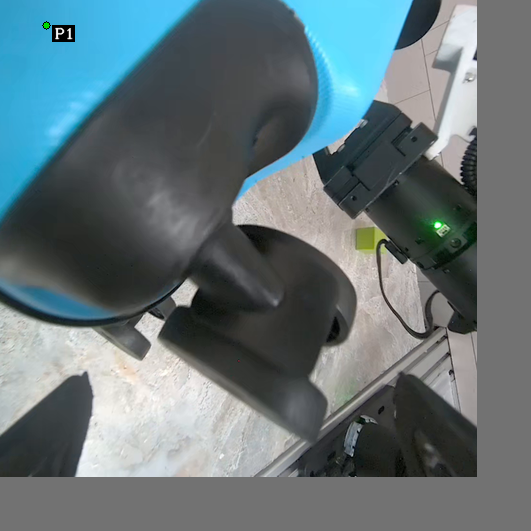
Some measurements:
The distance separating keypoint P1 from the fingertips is 9.4 cm.
